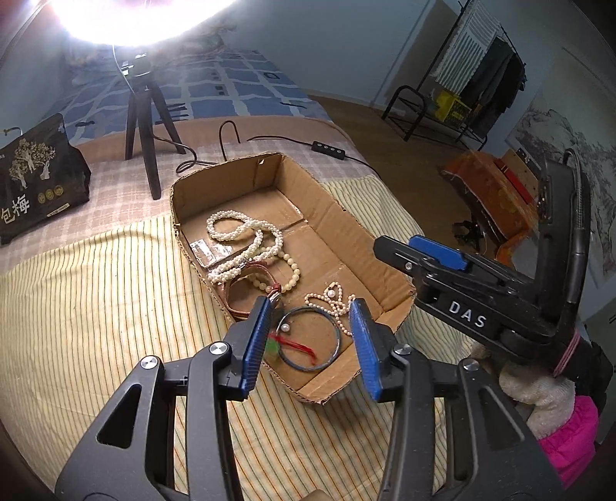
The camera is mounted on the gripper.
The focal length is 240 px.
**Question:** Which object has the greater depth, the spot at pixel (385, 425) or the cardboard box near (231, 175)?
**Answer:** The cardboard box near (231, 175)

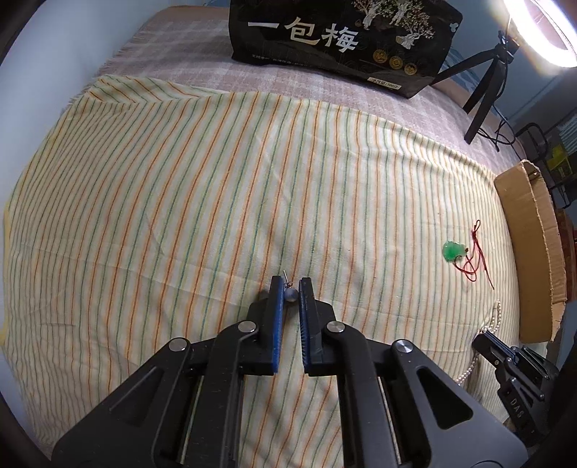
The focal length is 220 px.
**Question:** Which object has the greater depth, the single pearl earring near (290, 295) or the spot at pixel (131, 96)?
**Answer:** The spot at pixel (131, 96)

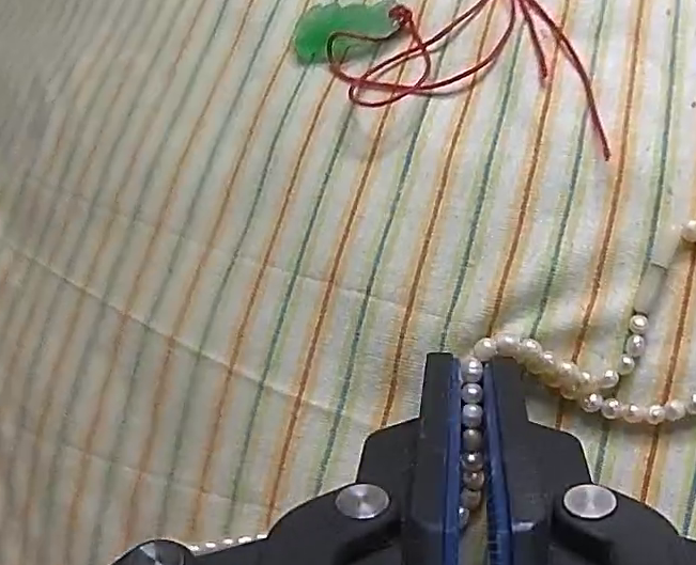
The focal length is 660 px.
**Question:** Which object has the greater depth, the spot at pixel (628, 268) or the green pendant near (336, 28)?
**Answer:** The green pendant near (336, 28)

